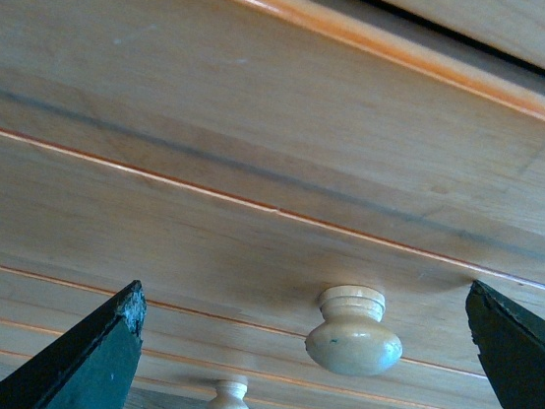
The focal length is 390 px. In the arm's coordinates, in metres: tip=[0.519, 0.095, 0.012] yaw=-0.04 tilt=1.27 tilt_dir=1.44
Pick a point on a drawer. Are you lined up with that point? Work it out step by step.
Drawer: pixel (199, 257)
Where the gripper would land if lowered vertically: (297, 290)
Error right in the picture ≈ -0.026 m
Error up in the picture ≈ 0.007 m
Picture right, in the arm's axes = (cos(yaw), sin(yaw)) = (cos(-0.04), sin(-0.04)) = (0.999, -0.040)
Picture up, in the arm's axes = (-sin(yaw), cos(yaw)) = (0.040, 0.999)
Move = error right × picture right + error up × picture up = -0.026 × (0.999, -0.040) + 0.007 × (0.040, 0.999) = (-0.026, 0.008) m
Target = tip + move = (0.519, 0.095) + (-0.026, 0.008) = (0.493, 0.103) m
Length of the move = √((-0.026)² + 0.008²) = 0.027 m
Lined up (within 0.02 m)? 0.027 ≥ 0.02, so no
